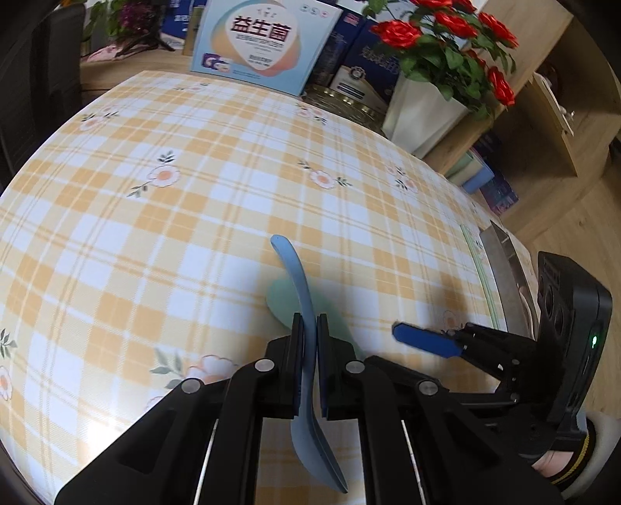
What's the range from the camera to the spot at pixel (149, 175)?
A: 17.2 cm
B: 37.1 cm
C: 54.4 cm
D: 25.2 cm
A
So which is further, the spot at pixel (143, 334) or the spot at pixel (418, 248)?
A: the spot at pixel (418, 248)
B: the spot at pixel (143, 334)
A
Need depth of the spot at pixel (296, 342) from the camera.
A: 6.6 cm
B: 9.4 cm
C: 13.6 cm
D: 19.6 cm
B
What's the camera's distance to the spot at pixel (106, 224)?
A: 13.4 cm
B: 6.6 cm
A
